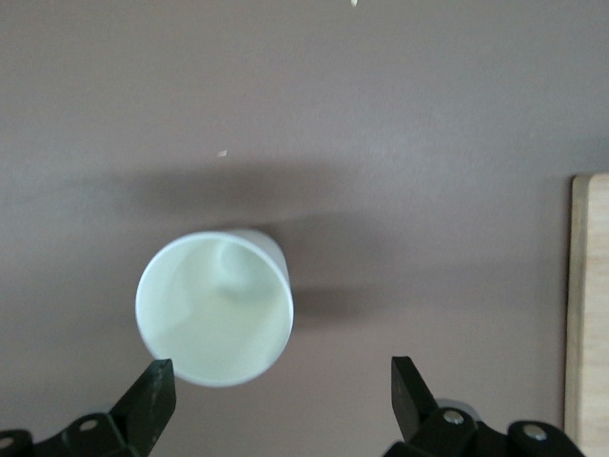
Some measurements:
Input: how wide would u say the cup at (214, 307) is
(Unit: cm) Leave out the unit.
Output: 7.6
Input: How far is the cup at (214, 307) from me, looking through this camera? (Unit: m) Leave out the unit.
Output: 0.233
